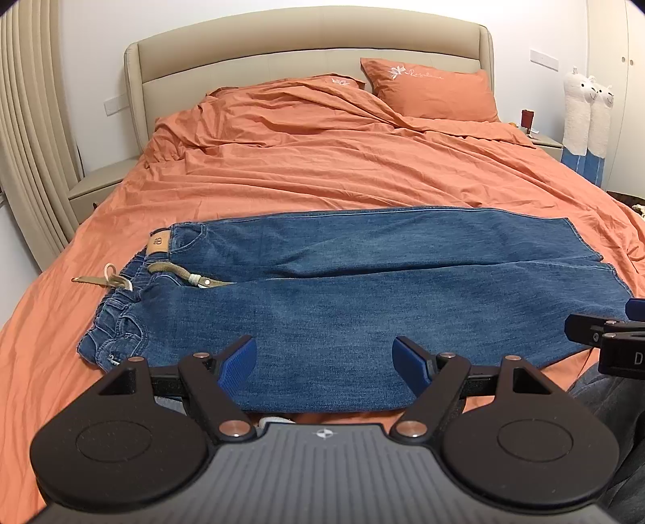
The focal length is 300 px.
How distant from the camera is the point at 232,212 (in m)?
0.600

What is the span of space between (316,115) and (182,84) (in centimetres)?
72.7

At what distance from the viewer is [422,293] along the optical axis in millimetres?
399

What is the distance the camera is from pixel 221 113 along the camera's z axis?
3.247ft

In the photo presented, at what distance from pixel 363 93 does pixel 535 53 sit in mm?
1476

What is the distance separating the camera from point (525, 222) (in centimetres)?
54.1

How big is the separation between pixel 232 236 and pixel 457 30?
5.314ft

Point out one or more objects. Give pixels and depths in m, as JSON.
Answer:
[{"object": "headboard", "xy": [306, 44], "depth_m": 1.127}]

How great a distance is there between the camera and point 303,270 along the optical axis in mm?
454

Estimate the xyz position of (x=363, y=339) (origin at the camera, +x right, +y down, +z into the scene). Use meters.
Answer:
(0.051, 0.086, 0.351)

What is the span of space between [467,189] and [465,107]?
80.2cm

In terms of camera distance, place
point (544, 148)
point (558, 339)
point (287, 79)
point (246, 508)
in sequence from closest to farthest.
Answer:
point (246, 508) < point (558, 339) < point (287, 79) < point (544, 148)

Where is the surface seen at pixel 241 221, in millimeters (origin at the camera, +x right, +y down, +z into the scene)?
(-158, -90, 571)

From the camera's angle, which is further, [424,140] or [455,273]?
[424,140]

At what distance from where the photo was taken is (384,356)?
1.095 ft

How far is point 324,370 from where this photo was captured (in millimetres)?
318

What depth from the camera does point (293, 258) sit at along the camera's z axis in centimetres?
48.1

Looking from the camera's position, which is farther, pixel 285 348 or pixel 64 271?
pixel 64 271
